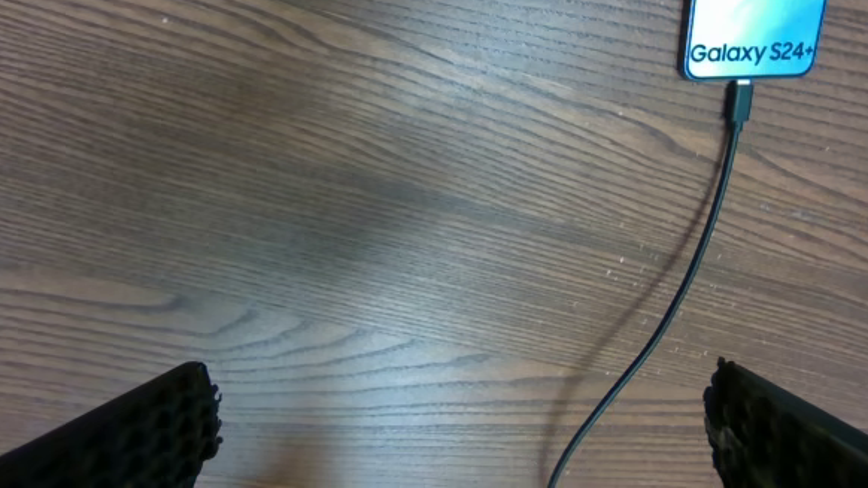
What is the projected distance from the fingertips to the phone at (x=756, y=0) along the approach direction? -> 20.0 centimetres more.
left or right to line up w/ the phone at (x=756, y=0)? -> That's right.
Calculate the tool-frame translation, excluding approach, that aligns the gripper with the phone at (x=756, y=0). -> The gripper should go 15.9 centimetres right and 6.5 centimetres up.
